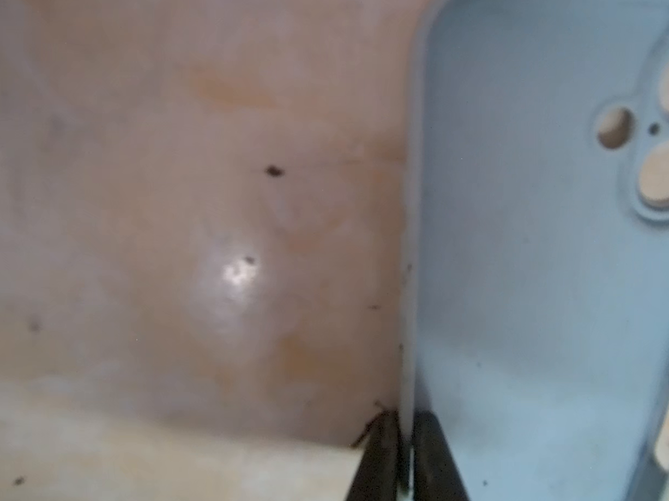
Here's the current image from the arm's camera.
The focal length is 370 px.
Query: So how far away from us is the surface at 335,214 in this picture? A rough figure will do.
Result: 8cm
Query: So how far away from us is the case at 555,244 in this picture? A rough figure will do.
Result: 8cm
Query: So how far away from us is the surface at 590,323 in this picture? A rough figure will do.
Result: 8cm
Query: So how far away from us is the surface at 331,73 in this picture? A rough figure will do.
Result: 7cm
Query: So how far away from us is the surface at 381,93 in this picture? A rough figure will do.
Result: 7cm
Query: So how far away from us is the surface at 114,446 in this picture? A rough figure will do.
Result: 11cm
